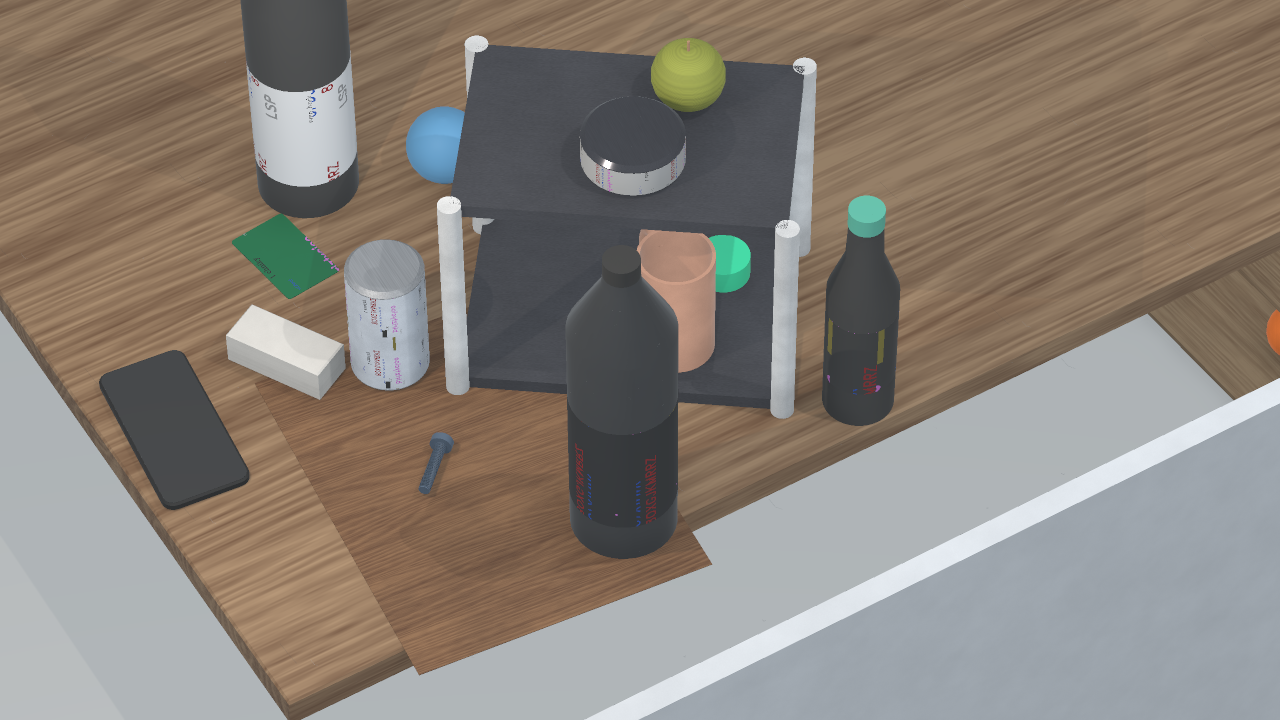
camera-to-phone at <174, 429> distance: 12.8 feet
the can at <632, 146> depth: 12.3 feet
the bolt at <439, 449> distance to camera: 12.7 feet
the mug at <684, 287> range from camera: 12.6 feet
